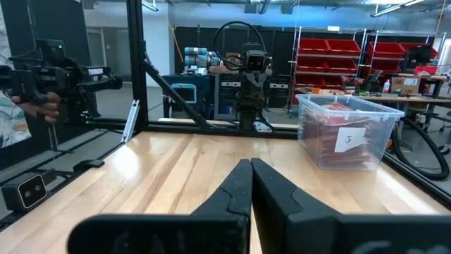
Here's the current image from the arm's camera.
(1) How wide should I open the fingers to get around the basket at (376, 127) (centimeters)? Tell me briefly.
Solution: 23.7 cm, roughly.
(2) Distance of the bags at (330, 135) from the lens (centimeters)? Tell me briefly.
Solution: I'd estimate 51.7 cm.
